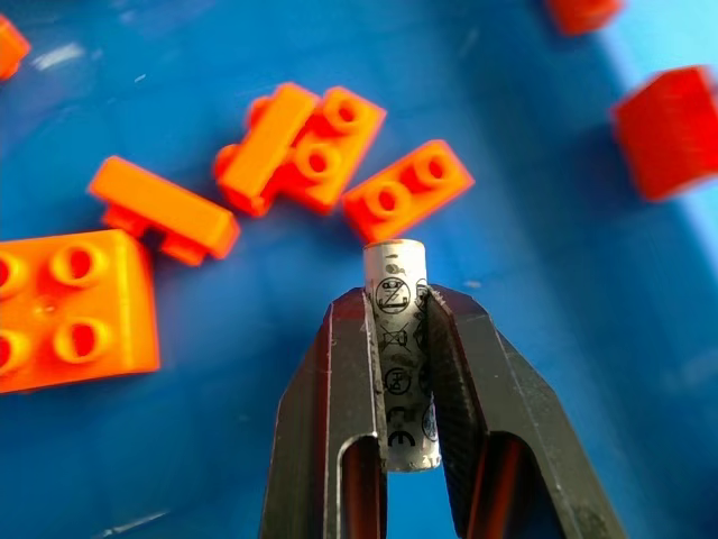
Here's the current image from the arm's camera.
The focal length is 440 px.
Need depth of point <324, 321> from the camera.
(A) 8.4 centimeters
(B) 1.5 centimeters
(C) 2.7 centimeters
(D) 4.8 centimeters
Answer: (A)
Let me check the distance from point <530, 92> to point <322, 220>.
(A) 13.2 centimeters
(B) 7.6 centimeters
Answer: (B)
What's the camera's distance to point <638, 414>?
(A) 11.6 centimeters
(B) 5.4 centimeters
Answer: (A)
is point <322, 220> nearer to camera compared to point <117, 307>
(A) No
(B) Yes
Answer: (A)
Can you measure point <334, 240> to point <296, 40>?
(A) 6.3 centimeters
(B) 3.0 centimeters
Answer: (A)
